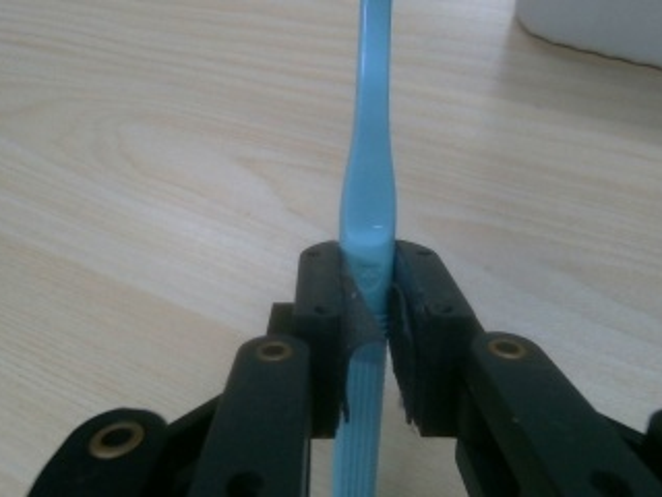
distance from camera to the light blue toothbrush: 91 mm
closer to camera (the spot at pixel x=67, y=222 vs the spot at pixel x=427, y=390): the spot at pixel x=427, y=390
